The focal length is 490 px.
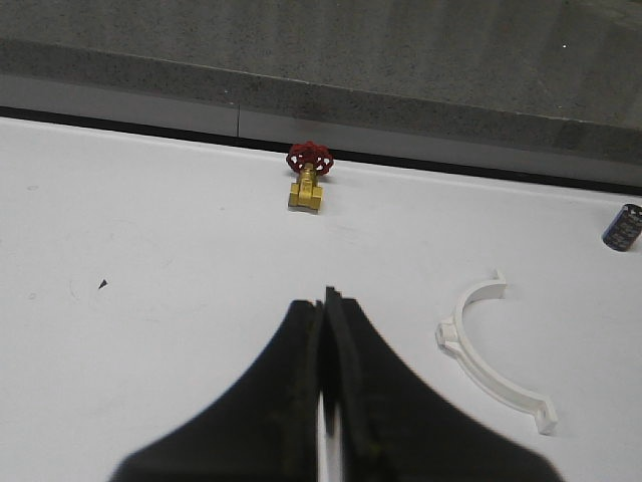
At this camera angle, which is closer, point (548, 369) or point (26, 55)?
point (548, 369)

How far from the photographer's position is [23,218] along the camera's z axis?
454 millimetres

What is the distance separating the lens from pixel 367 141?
23.23 inches

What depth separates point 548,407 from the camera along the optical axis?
1.198 feet

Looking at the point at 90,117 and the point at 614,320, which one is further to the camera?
the point at 90,117

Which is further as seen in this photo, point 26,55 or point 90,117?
point 90,117

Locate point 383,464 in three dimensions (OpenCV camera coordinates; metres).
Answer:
(0.008, 0.030, 0.061)

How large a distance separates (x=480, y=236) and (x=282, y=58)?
29.9 centimetres

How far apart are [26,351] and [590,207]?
598 mm

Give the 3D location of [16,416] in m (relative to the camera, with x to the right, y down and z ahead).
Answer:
(-0.198, 0.128, 0.321)

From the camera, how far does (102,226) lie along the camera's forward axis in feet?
1.510

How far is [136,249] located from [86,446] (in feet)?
0.579

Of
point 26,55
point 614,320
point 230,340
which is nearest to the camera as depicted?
point 230,340

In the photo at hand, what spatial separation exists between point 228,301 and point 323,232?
0.424 feet

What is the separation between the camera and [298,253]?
1.552ft

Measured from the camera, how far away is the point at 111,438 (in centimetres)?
32.0

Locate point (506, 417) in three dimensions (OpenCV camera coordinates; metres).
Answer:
(0.139, 0.150, 0.375)

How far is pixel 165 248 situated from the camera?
1.478 ft

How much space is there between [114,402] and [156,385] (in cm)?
2.8

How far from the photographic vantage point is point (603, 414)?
388 mm

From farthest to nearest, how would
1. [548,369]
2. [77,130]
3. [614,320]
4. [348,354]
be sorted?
[77,130]
[614,320]
[548,369]
[348,354]

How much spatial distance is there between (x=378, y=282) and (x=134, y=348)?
21.6cm

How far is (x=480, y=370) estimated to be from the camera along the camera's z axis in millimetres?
386
